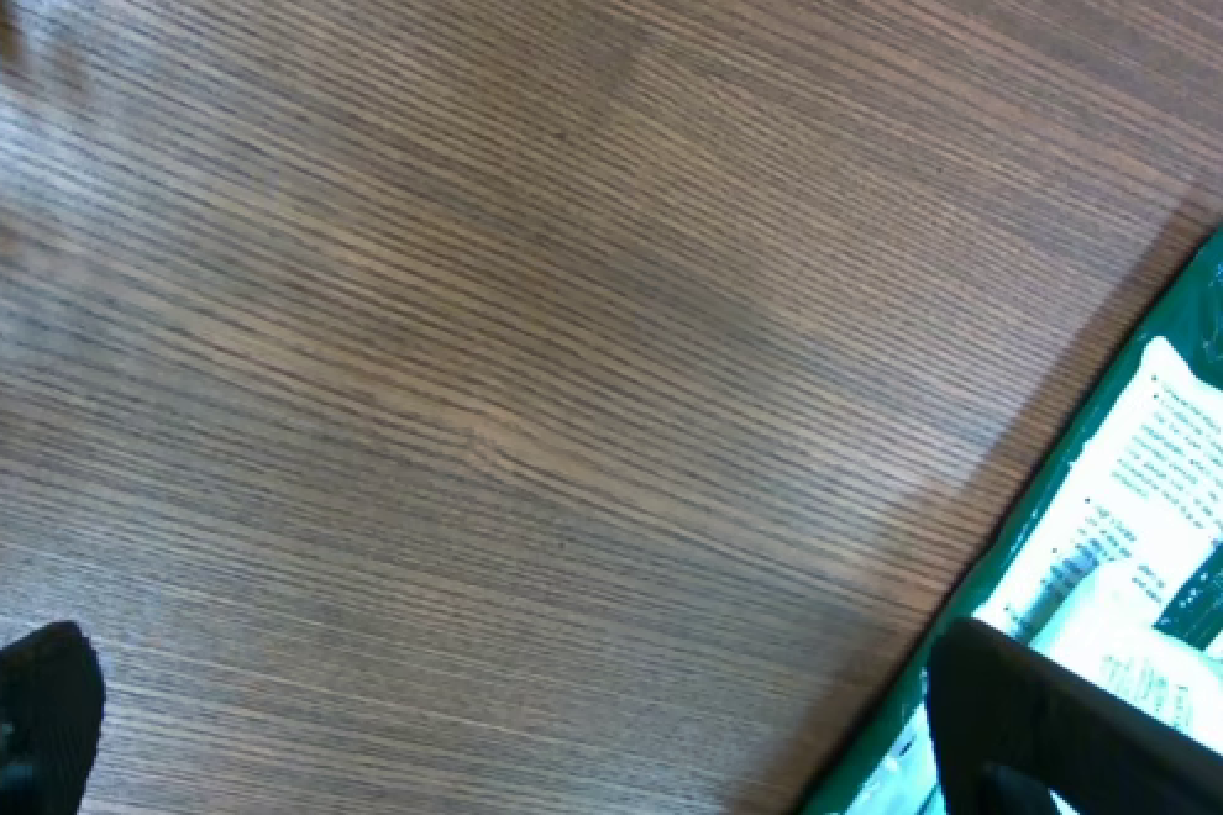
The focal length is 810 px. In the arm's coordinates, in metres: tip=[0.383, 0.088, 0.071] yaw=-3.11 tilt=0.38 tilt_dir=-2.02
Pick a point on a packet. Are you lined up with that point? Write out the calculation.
Packet: at (1177, 453)
Where the gripper would land: (446, 491)
Offset right in the picture ≈ 0.183 m
Offset up in the picture ≈ 0.004 m
Picture right, in the arm's axes = (cos(yaw), sin(yaw)) = (cos(-3.11), sin(-3.11)) = (-1.000, -0.032)
Picture up, in the arm's axes = (-sin(yaw), cos(yaw)) = (0.032, -1.000)
Move = offset right × picture right + offset up × picture up = 0.183 × (-1.000, -0.032) + 0.004 × (0.032, -1.000) = (-0.183, -0.010) m
Target = tip + move = (0.383, 0.088) + (-0.183, -0.010) = (0.200, 0.078) m
Distance to move = √((-0.183)² + (-0.010)²) = 0.183 m
Lined up (within 0.02 m)? 0.183 ≥ 0.02, so no
